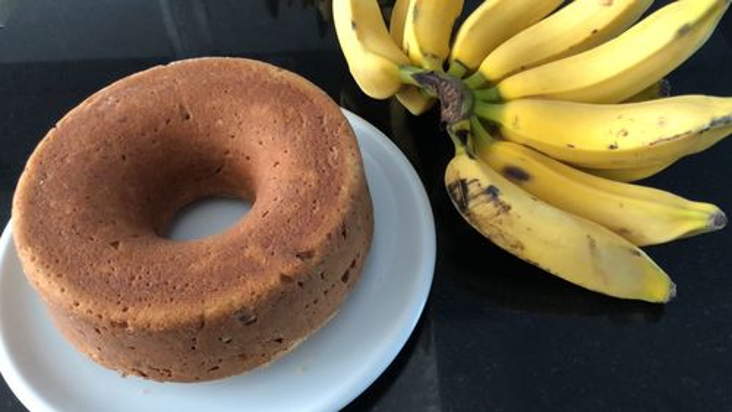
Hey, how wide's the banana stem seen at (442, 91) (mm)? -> 25
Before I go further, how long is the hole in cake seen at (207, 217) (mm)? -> 55
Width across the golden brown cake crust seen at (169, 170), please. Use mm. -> 201
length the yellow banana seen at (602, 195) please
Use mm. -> 153
